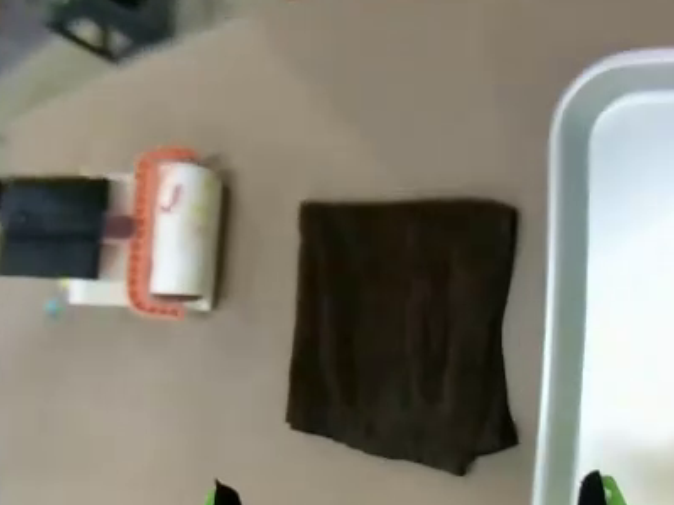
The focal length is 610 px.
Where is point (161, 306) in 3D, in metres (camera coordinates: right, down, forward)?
(-0.139, 0.041, 0.474)

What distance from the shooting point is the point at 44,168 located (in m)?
0.727

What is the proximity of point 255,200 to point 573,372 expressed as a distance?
28.2 cm

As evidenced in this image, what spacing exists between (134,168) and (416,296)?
353 mm

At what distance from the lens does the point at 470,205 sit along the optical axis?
37.2 cm

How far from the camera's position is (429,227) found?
387 mm

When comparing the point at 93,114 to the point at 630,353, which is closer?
the point at 630,353

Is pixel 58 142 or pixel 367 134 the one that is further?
pixel 58 142

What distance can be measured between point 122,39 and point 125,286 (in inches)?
71.96

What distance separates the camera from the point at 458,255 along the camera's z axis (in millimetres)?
371

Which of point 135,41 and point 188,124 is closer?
point 188,124

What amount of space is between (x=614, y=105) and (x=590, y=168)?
0.134ft

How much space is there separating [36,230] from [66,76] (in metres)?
2.009

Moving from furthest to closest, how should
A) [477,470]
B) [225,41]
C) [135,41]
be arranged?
[135,41]
[225,41]
[477,470]

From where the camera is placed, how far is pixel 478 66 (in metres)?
0.388

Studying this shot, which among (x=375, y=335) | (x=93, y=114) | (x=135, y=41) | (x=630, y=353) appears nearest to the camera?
(x=630, y=353)

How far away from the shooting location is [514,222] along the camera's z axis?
356 mm

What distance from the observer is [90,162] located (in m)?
0.657

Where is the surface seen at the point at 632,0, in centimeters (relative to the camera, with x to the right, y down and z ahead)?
(17.8, -16.1, 33.0)

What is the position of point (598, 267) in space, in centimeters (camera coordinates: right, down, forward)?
(14.5, 0.7, 32.2)

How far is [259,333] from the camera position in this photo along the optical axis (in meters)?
0.468

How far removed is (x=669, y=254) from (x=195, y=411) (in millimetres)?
386

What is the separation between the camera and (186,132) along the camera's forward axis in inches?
21.90
